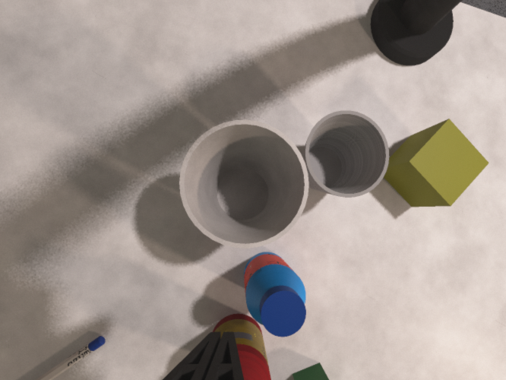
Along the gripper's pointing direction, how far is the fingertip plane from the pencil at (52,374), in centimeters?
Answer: Approx. 15.5 centimeters
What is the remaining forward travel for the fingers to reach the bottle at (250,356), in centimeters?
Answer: Approx. 11.0 centimeters
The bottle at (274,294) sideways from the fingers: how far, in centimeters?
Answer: 1.9 centimeters right
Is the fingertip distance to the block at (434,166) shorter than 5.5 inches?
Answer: No
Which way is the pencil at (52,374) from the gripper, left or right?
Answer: Left
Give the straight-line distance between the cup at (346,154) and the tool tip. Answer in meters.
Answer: Approx. 0.238 meters
